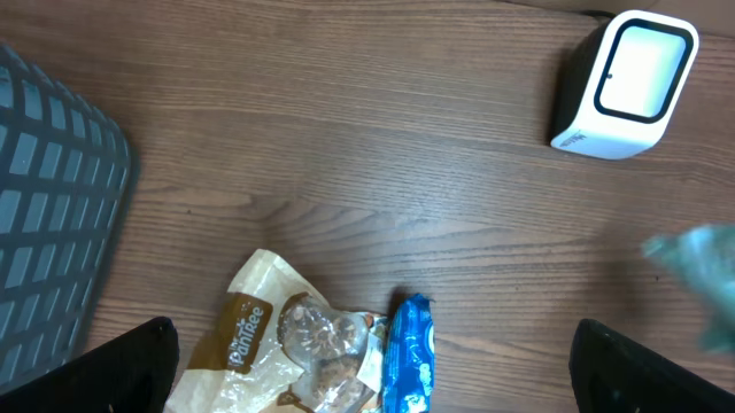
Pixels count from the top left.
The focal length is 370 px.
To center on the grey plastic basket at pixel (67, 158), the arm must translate left.
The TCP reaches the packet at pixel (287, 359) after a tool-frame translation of 0.08 m to the left, 0.21 m down and 0.18 m forward.
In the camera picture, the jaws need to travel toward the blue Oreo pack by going down.
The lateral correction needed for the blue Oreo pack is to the right.
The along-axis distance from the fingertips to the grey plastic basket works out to 0.19 m.
